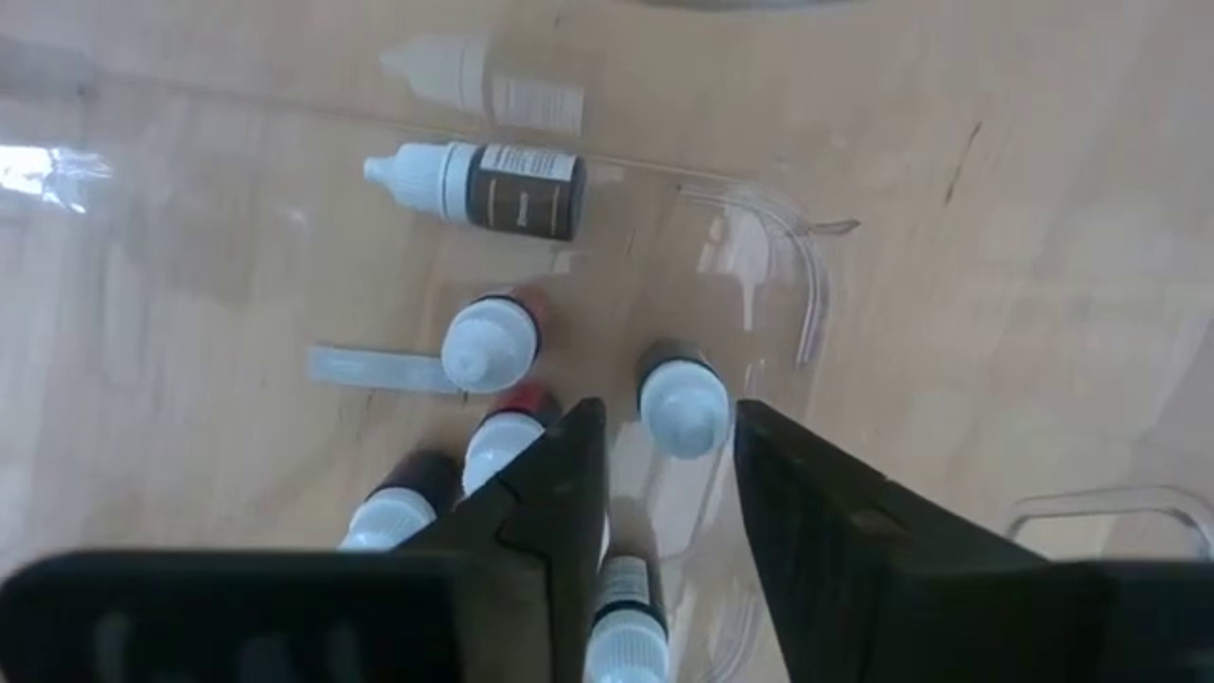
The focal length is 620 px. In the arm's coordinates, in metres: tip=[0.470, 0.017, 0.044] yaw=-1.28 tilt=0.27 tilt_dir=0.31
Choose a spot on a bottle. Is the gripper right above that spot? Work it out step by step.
Bottle: at (507, 188)
Going straight down, the gripper lands at: (666, 438)
Offset right in the image ≈ -0.032 m
Offset up in the image ≈ 0.048 m
Image right, in the arm's axes = (cos(yaw), sin(yaw)) = (cos(-1.28), sin(-1.28)) = (0.287, -0.958)
Image up, in the arm's axes = (-sin(yaw), cos(yaw)) = (0.958, 0.287)
Move = offset right * image right + offset up * image up = -0.032 * (0.287, -0.958) + 0.048 * (0.958, 0.287) = (0.037, 0.044) m
New position = tip + move = (0.470, 0.017) + (0.037, 0.044) = (0.507, 0.061) m
Length of the move = sqrt(0.037^2 + 0.044^2) = 0.057 m
Lined up (within 0.02 m)? 0.057 >= 0.02, so no
